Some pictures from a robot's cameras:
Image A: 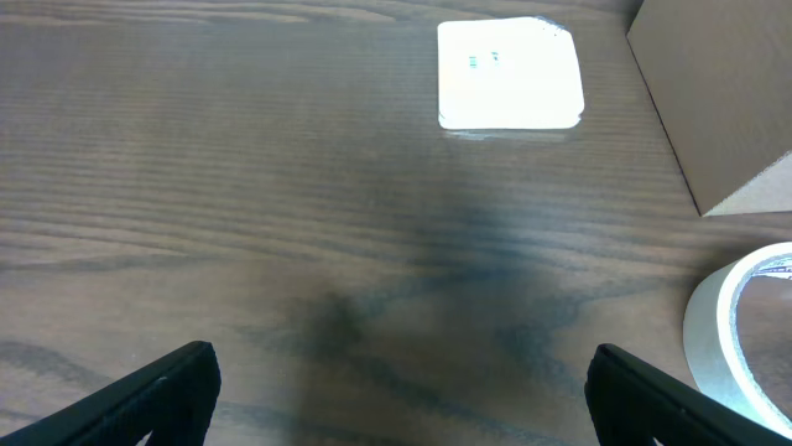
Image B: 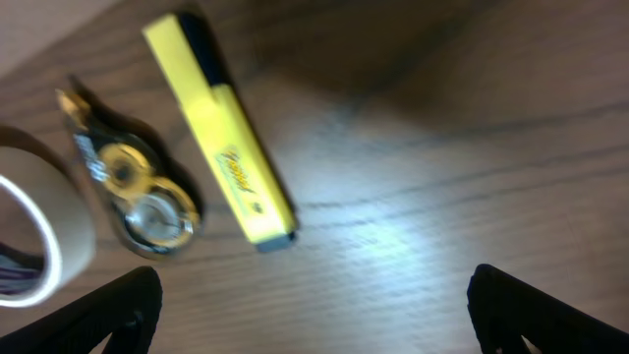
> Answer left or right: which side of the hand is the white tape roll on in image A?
right
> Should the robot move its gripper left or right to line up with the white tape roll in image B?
left
